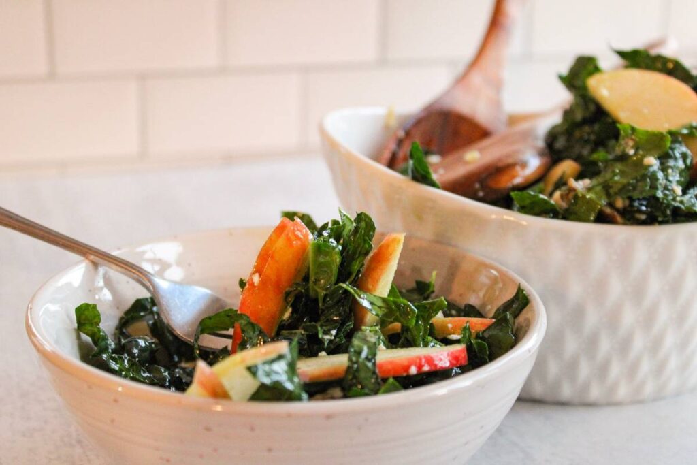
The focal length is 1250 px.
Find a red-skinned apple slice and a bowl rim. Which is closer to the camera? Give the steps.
Red-skinned apple slice: pixel (386, 362), depth: about 38.7 cm
Bowl rim: pixel (279, 408), depth: about 34.7 cm
Compare the depths: 34.7 < 38.7
Closer: bowl rim
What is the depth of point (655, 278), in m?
0.444
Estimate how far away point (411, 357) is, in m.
0.390
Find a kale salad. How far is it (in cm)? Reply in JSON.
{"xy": [309, 325], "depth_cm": 41.4}
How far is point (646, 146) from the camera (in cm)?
46.8
